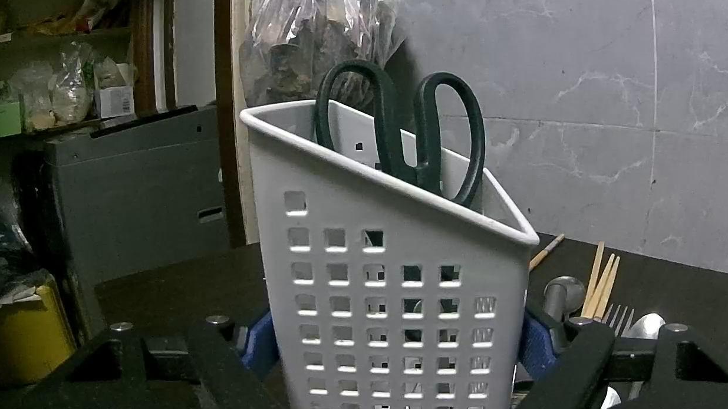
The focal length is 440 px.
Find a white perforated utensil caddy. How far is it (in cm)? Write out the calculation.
Location: (396, 289)
Opposite edges: (267, 285), (537, 243)
Apparent size = √((537 - 267)² + (285 - 243)²) = 273 px
Physical size ≈ 6.8 cm
Distance from the camera = focal length · physical size / apparent size = 440 · 6.8 / 273 = 11.0 cm
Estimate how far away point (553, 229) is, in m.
0.53
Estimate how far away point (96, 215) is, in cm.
86.4
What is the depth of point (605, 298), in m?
0.33
